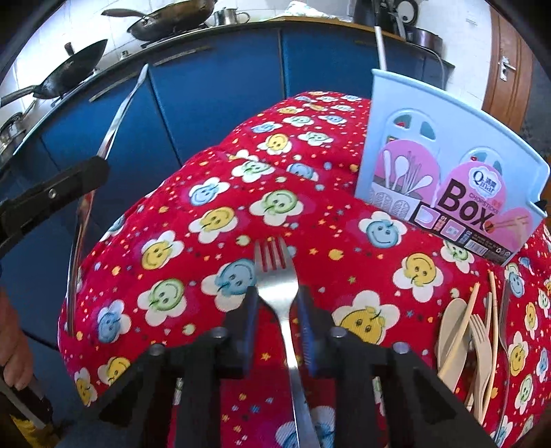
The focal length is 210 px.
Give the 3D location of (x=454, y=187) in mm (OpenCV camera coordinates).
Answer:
(128, -37, 109)

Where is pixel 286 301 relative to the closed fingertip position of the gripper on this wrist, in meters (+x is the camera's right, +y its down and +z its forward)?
(0.005, -0.002, -0.015)

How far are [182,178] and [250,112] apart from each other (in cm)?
48.7

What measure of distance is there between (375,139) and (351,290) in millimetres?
109

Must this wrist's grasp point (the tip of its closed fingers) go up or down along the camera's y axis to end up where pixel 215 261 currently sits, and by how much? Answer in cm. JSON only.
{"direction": "up", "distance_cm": 2.1}

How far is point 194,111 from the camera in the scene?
1.595 ft

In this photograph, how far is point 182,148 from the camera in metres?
0.552

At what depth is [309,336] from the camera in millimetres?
79

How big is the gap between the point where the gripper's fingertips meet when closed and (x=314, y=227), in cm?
5.9

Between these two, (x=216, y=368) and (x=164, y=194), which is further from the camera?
(x=164, y=194)

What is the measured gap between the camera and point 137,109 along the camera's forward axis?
0.394 m

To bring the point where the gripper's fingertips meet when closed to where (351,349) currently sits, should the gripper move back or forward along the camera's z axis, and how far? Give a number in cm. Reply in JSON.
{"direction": "back", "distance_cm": 6.2}

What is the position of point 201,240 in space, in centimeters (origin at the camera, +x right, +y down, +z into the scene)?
(-5.8, 0.0, 15.8)

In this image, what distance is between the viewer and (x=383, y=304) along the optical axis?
11.4 centimetres

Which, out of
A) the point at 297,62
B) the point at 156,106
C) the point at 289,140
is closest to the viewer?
the point at 289,140

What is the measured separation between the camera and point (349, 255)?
137mm

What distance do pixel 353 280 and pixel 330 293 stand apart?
0.018 meters

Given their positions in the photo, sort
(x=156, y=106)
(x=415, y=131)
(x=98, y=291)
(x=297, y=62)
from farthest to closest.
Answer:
(x=297, y=62), (x=156, y=106), (x=98, y=291), (x=415, y=131)

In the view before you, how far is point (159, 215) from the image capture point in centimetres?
17.9

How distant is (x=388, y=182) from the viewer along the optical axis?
14.3cm

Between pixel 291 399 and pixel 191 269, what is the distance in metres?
0.108

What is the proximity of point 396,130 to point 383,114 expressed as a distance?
0.045 feet

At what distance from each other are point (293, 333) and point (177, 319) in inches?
2.97

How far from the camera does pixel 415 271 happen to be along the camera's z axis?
0.122 metres

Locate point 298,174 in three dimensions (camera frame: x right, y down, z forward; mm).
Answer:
(23, -69, 217)

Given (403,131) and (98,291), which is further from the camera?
(98,291)
